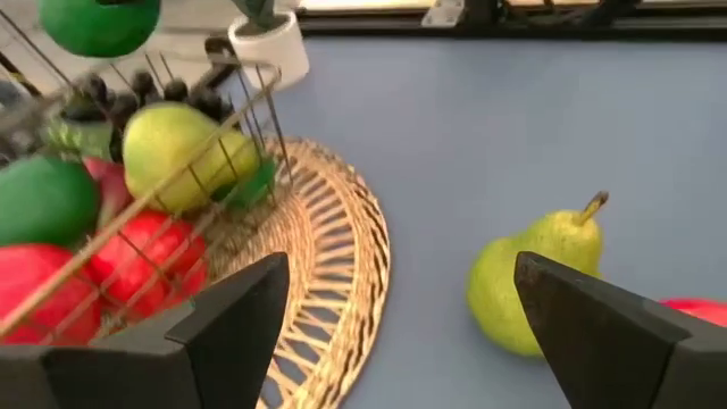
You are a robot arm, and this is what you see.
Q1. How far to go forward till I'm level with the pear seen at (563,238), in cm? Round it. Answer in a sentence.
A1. The forward distance from the fingertips along the gripper's axis to the pear seen at (563,238) is 8cm.

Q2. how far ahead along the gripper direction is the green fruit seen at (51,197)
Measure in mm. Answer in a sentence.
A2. Measured along the approach axis, the fingertips are short of the green fruit seen at (51,197) by 140mm.

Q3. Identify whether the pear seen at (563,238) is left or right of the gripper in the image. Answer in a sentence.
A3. With respect to the fingers, the pear seen at (563,238) is located on the right.

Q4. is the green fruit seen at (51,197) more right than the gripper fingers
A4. no

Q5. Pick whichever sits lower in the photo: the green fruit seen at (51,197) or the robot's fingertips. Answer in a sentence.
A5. In the photo, the robot's fingertips appear lower than the green fruit seen at (51,197).

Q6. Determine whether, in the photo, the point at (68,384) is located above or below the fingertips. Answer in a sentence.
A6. The point at (68,384) appears below the fingertips in the photo.

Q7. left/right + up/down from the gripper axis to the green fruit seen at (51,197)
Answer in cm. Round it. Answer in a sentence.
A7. To center the green fruit seen at (51,197) on the tool axis, the gripper moves 23cm left and 2cm down.

